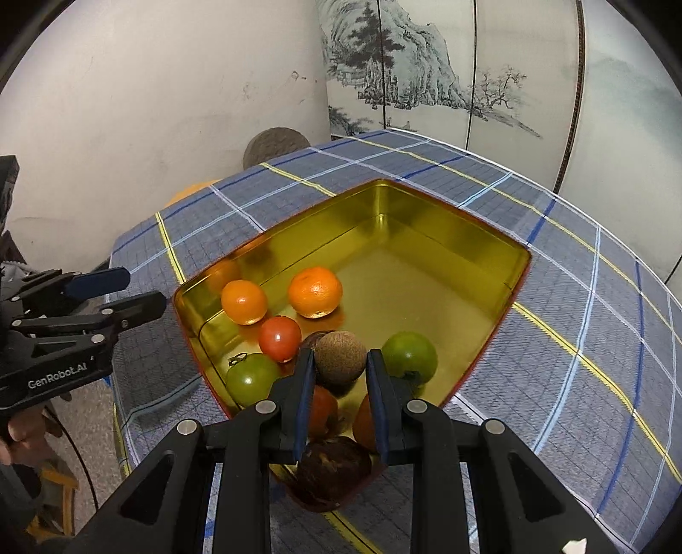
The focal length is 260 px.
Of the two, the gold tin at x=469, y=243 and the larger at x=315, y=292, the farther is the gold tin.
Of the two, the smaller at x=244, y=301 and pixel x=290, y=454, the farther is the smaller at x=244, y=301.
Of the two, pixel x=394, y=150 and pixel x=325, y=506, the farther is pixel x=394, y=150.
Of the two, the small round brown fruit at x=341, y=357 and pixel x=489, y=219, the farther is pixel x=489, y=219.
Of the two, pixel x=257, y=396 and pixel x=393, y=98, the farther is pixel x=393, y=98.
